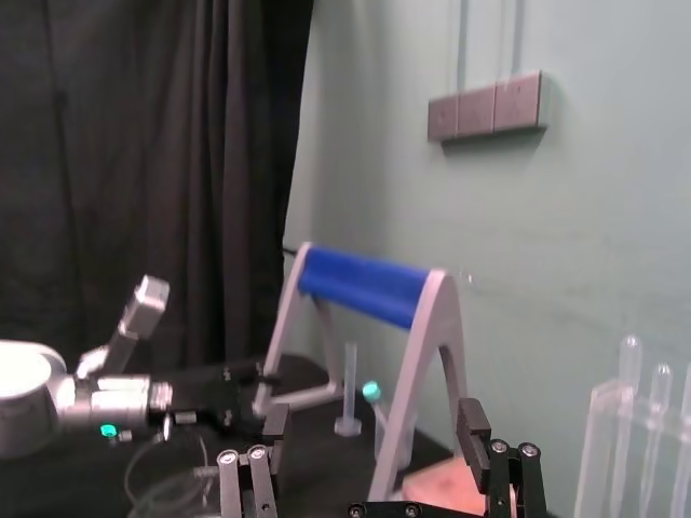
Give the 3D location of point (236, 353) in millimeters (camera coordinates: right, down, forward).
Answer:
(-273, 212, 1029)

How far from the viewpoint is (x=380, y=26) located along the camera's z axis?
1101 millimetres

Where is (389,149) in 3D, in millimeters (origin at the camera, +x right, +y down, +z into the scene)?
(102, -299, 1092)

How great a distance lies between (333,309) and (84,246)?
2.353 ft

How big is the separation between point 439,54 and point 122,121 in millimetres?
837

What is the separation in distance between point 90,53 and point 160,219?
0.45 m

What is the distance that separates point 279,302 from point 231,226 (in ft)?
0.75

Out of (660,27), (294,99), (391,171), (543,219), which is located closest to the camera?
(660,27)

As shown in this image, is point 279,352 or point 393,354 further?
point 393,354

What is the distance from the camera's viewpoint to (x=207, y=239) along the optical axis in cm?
110.4

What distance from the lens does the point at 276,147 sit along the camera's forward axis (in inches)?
48.85

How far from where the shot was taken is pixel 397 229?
1.08m

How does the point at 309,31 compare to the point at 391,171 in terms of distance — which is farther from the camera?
the point at 309,31

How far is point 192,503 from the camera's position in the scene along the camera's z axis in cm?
33.6

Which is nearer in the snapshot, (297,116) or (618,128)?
(618,128)

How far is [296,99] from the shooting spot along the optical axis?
1277 mm

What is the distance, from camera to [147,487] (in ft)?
1.64

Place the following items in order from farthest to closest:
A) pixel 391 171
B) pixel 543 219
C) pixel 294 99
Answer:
pixel 294 99 > pixel 391 171 > pixel 543 219

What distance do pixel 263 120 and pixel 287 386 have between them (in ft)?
2.06

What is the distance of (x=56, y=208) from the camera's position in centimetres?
110.2

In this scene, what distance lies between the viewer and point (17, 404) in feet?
1.27

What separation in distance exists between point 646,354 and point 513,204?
333 mm

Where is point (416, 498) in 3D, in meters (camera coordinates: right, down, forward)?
(0.067, 0.236, 0.428)
